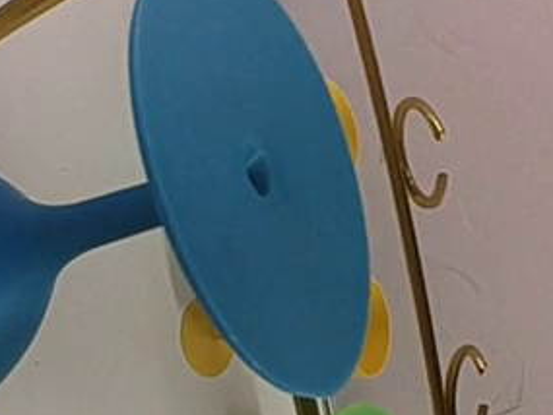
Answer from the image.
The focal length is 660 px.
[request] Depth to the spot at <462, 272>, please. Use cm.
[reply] roughly 70.0cm
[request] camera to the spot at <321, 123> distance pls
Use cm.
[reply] roughly 13.2cm
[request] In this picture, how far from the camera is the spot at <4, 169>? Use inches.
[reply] roughly 17.7in
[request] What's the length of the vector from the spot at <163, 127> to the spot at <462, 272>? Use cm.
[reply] roughly 65.8cm
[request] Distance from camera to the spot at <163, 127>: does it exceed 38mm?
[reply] yes
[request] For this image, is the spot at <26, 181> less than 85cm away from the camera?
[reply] yes
